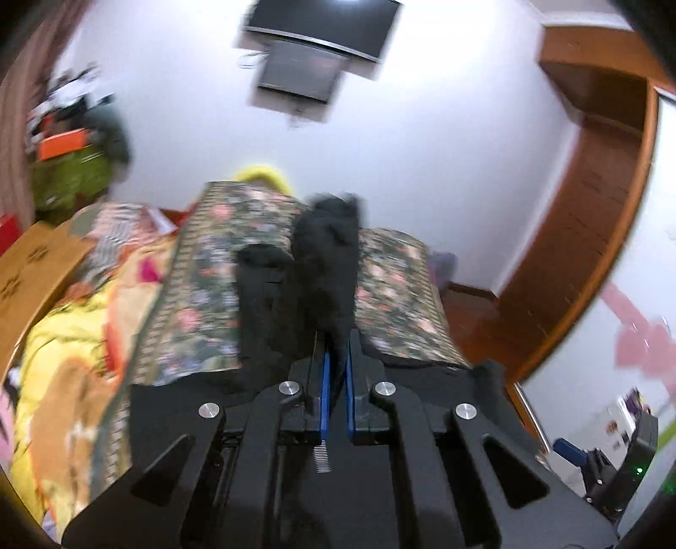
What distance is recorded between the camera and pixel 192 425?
5.6 centimetres

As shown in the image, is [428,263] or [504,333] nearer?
[428,263]

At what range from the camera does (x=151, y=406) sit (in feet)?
0.808

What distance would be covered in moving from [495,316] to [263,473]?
7.848 ft

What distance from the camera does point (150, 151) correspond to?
1.097m

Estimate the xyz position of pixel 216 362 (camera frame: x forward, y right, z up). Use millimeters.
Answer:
(382, -205, -152)

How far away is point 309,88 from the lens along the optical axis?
1.041m

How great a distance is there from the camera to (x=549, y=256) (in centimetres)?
159.8

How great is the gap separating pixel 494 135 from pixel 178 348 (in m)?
1.957

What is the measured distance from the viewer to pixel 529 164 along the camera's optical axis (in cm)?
149.5

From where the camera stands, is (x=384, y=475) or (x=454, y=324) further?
(x=454, y=324)

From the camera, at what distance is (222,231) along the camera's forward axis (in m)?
0.547

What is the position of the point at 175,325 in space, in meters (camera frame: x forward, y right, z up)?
(0.396, -0.298, -0.097)

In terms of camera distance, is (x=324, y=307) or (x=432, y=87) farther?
(x=432, y=87)

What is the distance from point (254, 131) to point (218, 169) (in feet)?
0.967

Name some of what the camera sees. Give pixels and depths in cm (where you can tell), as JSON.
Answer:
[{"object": "black sleeve", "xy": [325, 262], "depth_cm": 11.7}, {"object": "cardboard box", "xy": [30, 270]}]

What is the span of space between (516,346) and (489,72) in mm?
2037

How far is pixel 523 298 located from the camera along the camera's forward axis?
5.912ft
